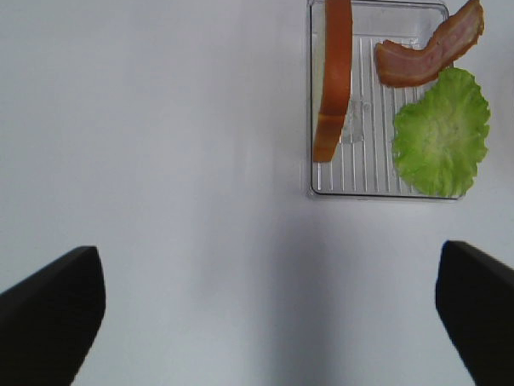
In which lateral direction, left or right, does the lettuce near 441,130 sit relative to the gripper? Confirmed: right.
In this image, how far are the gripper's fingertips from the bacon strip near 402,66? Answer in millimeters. Approximately 363 mm.
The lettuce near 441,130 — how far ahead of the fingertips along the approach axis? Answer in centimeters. 27.4 cm ahead.
